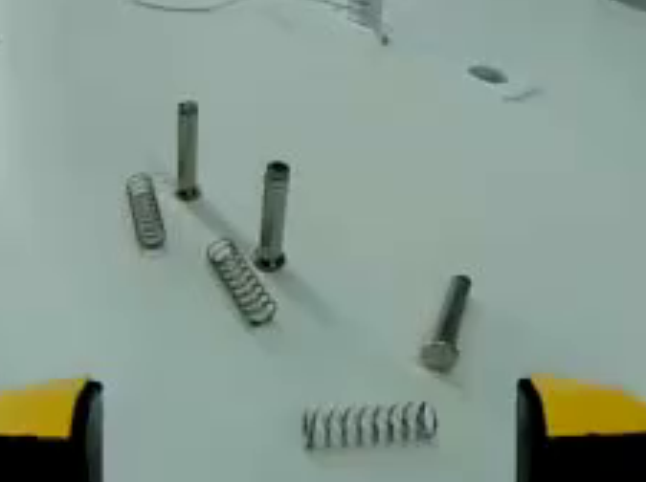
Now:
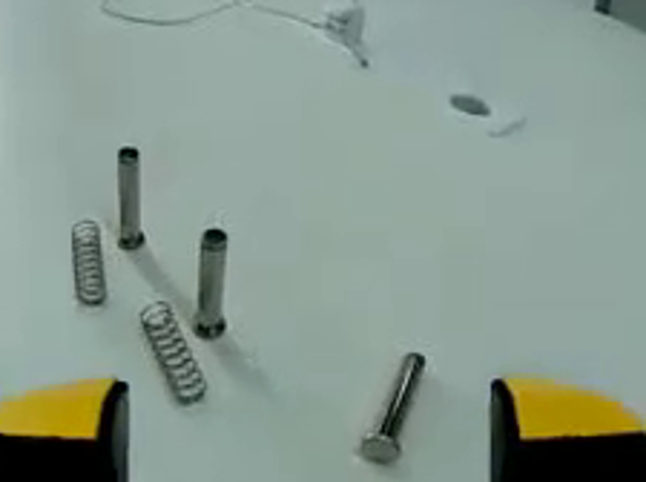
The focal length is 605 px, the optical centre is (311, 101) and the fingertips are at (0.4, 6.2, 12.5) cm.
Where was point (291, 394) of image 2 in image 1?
[351, 317]
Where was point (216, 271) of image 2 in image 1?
[278, 206]
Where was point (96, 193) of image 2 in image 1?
[147, 154]
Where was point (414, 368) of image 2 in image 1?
[462, 288]
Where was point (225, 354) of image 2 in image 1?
[288, 282]
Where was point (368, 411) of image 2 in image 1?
[424, 323]
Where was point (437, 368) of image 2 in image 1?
[480, 293]
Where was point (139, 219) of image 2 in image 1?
[195, 172]
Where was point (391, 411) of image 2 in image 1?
[445, 323]
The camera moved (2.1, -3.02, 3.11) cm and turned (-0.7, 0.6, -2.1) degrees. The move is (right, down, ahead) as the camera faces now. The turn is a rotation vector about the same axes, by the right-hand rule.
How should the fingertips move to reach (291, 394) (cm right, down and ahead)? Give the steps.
Match in image 1: (351, 317)
Lens distortion: too large to triangulate
Depth ≈ 24.4 cm
Right of the camera ≈ -0.9 cm
Down from the camera ≈ 12.9 cm
From the fingertips = (right, down, depth) − fingertips = (-0.9, 12.9, 24.4) − (0.4, 6.2, 12.5) = (-1.3, 6.7, 11.9) cm
Between the fingers? no
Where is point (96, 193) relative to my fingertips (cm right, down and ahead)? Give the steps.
Match in image 1: (147, 154)
Lens distortion: too large to triangulate
Depth ≈ 35.3 cm
Right of the camera ≈ -13.3 cm
Down from the camera ≈ 5.7 cm
From the fingertips = (right, down, depth) − fingertips = (-13.3, 5.7, 35.3) − (0.4, 6.2, 12.5) = (-13.7, -0.5, 22.8) cm
Between the fingers? no
